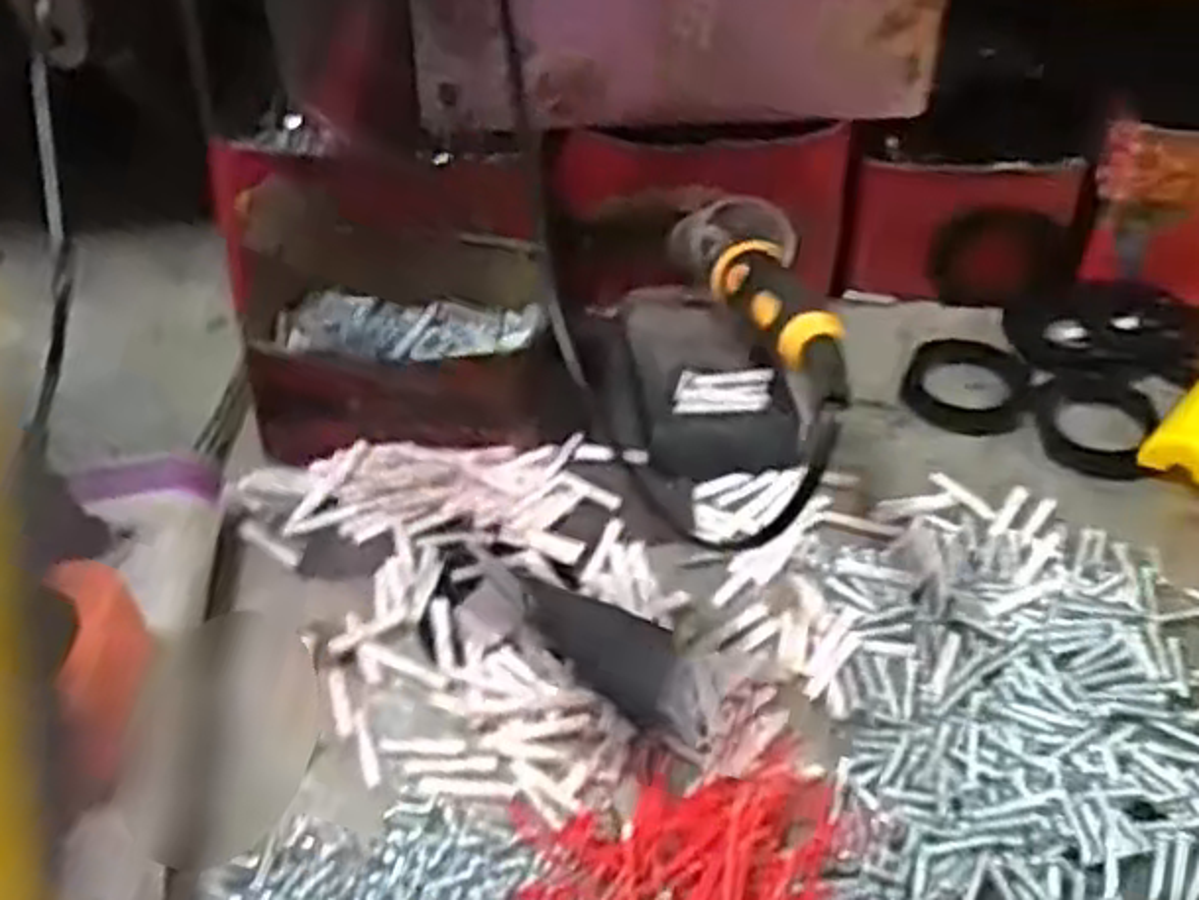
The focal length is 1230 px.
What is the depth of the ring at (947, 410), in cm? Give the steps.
Edge pixels: (899, 387), (1029, 387)
Real span ≈ 5.4 cm
Apparent span = 1029 − 899 = 130 px
Depth = focal length × real span ÷ apparent span = 1230 × 5.4 ÷ 130 = 51.1 cm
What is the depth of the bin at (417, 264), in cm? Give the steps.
Edge pixels: (212, 146), (578, 428)
Real span ≈ 18.3 cm
Apparent span = √((578 − 212)² + (428 − 146)²) = 462 px
Depth = focal length × real span ÷ apparent span = 1230 × 18.3 ÷ 462 = 48.7 cm
